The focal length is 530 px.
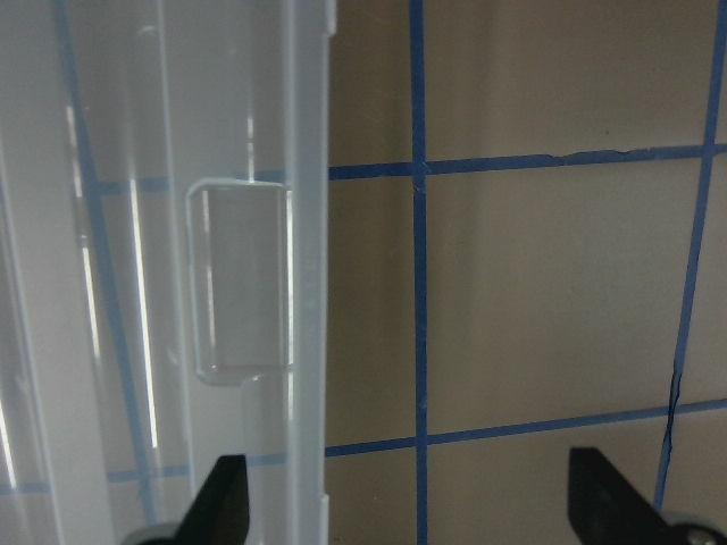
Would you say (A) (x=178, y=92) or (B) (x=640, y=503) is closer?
(B) (x=640, y=503)

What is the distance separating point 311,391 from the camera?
0.234 m

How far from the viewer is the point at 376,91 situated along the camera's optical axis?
15.03 inches

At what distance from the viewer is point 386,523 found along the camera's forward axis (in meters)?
0.491

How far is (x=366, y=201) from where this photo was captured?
404 millimetres

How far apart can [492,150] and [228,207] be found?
201 mm

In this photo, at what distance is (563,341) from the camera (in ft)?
1.507

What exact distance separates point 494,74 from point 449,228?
4.67 inches

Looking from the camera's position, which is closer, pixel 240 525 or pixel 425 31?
pixel 240 525

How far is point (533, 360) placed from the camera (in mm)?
461

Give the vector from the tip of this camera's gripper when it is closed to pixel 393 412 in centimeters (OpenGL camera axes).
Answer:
(1.2, -6.4, -29.8)

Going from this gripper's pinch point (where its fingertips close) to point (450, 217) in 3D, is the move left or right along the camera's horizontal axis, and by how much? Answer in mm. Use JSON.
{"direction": "right", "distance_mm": 55}

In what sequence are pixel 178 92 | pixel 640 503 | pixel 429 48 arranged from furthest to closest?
pixel 429 48, pixel 178 92, pixel 640 503

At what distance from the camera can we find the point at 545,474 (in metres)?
0.498

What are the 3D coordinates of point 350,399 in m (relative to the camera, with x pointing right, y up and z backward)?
(-0.013, -0.108, -0.450)

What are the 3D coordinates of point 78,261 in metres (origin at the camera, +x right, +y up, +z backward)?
(-0.205, 0.008, -0.377)

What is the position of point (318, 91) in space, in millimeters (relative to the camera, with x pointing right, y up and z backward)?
(-20, 75, -218)

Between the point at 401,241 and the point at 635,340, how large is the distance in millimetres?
233

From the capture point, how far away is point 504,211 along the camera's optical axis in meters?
0.419

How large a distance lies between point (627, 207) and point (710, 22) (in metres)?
0.149

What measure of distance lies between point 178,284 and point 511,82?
0.935 feet

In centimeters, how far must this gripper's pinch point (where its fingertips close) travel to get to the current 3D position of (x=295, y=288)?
9.9

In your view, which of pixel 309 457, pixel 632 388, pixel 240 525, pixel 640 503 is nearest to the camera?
pixel 640 503

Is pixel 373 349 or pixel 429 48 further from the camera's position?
pixel 373 349

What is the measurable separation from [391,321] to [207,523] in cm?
32.8

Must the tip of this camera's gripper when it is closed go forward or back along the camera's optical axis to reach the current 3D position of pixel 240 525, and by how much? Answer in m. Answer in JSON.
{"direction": "back", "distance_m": 0.023}

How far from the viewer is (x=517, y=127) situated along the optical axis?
1.318ft
